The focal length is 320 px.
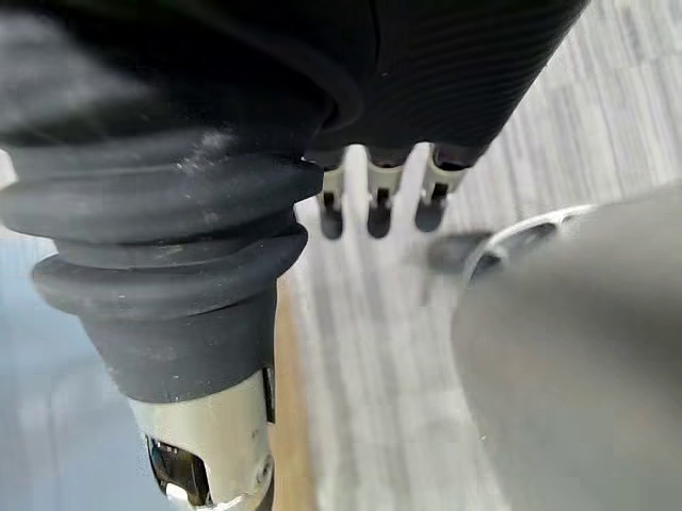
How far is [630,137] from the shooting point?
49.2 centimetres

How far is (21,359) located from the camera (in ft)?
0.811

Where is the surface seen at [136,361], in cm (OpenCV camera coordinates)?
(-3.6, 1.7, 5.9)

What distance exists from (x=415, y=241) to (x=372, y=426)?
1.150ft

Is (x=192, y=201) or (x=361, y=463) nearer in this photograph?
(x=192, y=201)

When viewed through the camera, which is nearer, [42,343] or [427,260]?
[42,343]

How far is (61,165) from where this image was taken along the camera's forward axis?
0.133 feet

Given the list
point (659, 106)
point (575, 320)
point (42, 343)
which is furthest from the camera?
point (659, 106)

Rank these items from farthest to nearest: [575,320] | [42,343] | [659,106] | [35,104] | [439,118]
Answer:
[659,106] > [42,343] > [575,320] > [439,118] > [35,104]

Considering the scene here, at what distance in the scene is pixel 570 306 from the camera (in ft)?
0.453

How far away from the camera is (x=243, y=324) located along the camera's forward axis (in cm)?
6.2

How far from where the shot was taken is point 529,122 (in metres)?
0.523

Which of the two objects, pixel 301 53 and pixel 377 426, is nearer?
pixel 301 53

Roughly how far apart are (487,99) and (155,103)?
0.216 ft

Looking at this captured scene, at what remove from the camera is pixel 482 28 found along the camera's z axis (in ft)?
0.159

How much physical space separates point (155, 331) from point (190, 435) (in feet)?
0.087

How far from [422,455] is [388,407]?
0.101 metres

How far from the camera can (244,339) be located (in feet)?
0.209

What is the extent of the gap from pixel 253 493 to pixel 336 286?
0.523 metres

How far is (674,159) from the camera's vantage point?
18.85 inches

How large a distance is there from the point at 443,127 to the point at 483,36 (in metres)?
0.031

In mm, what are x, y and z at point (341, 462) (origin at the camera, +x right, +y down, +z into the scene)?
(16, 374, 617)

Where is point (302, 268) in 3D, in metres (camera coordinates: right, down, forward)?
(-0.059, 0.002, 0.614)
